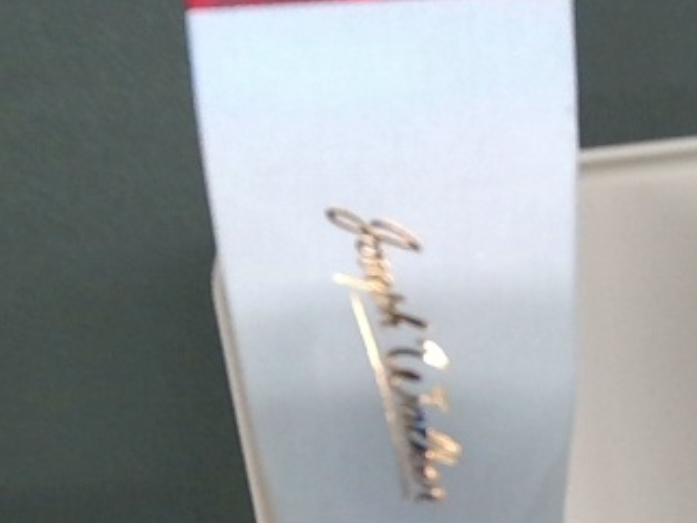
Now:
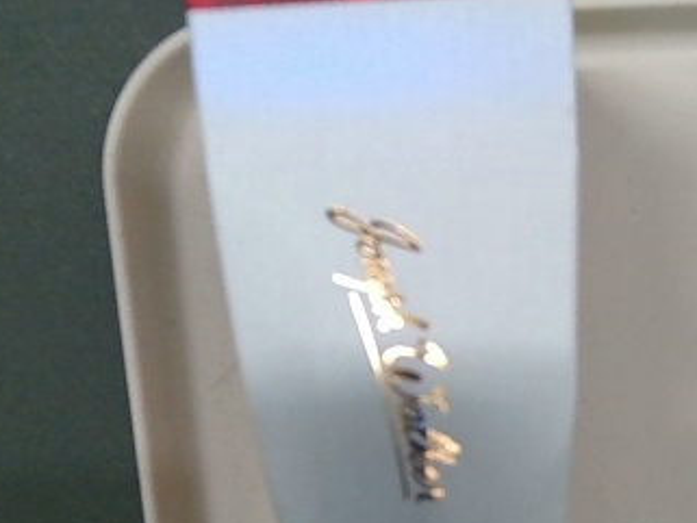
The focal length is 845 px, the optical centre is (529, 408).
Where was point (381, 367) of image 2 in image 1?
moved
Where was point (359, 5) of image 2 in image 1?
moved
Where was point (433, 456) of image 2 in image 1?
moved
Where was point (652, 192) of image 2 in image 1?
hidden
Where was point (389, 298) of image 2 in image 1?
moved
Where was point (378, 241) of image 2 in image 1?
moved
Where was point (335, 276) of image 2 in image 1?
moved
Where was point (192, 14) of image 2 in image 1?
on the gripper
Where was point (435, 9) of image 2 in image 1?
moved
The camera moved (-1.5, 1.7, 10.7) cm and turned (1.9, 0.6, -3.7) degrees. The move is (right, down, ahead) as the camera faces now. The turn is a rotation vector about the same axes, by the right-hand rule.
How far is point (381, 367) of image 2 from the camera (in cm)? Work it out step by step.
Same point in image 1: it moved, so can't triangulate
Depth ≈ 7.4 cm
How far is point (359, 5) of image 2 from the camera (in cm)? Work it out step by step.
Same point in image 1: it moved, so can't triangulate
Depth ≈ 6.9 cm
